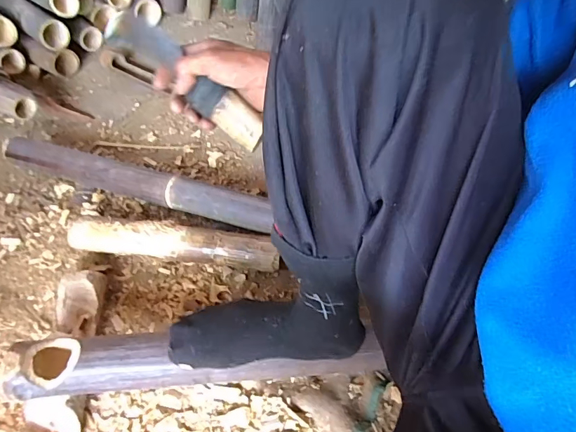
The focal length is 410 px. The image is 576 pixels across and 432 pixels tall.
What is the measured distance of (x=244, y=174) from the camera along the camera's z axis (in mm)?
820

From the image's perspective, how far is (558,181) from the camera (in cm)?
24.3

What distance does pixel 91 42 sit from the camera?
3.441ft

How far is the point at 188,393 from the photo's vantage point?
0.596 metres

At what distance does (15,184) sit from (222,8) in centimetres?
71.4

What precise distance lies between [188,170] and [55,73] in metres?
0.452

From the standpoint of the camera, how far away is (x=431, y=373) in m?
0.361

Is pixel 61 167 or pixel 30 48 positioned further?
pixel 30 48

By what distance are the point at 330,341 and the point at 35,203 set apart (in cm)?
62.6

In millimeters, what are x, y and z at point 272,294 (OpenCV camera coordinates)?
(-25, 130, 673)

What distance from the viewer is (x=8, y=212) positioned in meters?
0.774

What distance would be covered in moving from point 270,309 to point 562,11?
412 millimetres

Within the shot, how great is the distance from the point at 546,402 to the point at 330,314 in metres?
0.231

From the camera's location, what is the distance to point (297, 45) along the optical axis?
21.9 cm

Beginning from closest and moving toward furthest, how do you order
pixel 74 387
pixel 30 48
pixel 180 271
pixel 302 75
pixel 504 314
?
pixel 302 75 < pixel 504 314 < pixel 74 387 < pixel 180 271 < pixel 30 48

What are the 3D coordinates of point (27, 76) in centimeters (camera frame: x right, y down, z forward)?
(-60.0, -32.2, 96.8)

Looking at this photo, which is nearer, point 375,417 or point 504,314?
point 504,314

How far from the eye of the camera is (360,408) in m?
0.574

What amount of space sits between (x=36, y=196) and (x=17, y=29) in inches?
16.93

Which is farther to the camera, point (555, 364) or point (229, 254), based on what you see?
point (229, 254)

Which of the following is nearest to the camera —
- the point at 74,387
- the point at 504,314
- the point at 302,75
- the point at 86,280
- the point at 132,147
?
the point at 302,75

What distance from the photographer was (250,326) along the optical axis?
0.498 m

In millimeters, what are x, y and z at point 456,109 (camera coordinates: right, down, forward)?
(90, -57, 214)
